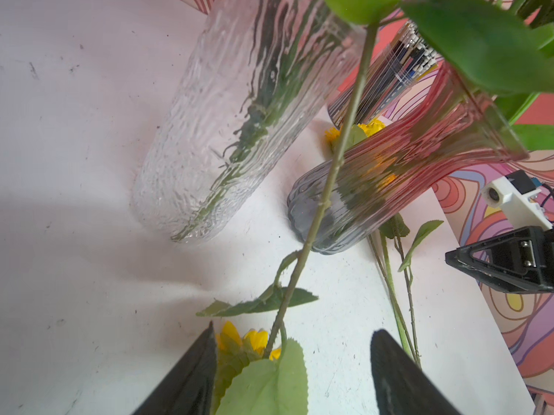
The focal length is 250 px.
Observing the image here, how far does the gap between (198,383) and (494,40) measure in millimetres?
139

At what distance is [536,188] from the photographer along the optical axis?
301mm

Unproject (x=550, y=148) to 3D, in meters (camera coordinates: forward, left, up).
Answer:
(0.155, -0.186, 0.038)

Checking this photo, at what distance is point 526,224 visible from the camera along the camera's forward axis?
298 mm

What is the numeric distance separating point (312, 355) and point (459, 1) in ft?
0.867

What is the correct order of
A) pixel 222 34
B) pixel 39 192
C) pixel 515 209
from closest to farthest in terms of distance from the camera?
pixel 222 34 < pixel 39 192 < pixel 515 209

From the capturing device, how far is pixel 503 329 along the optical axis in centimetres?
58.4

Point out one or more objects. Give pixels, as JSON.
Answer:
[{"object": "clear vase", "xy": [229, 112]}, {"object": "sunflower stem", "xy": [326, 193]}]

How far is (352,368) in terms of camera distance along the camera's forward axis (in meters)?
0.267

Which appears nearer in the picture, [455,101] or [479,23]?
[479,23]

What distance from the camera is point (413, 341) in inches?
13.49

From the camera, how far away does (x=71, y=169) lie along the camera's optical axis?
199 mm

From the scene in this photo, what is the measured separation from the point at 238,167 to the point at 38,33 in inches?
9.39

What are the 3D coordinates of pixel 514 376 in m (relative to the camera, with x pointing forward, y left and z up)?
(0.481, -0.488, -0.325)

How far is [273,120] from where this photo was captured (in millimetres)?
122

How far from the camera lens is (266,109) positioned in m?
0.117

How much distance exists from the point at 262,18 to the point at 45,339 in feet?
0.664

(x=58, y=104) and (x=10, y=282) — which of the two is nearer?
(x=10, y=282)
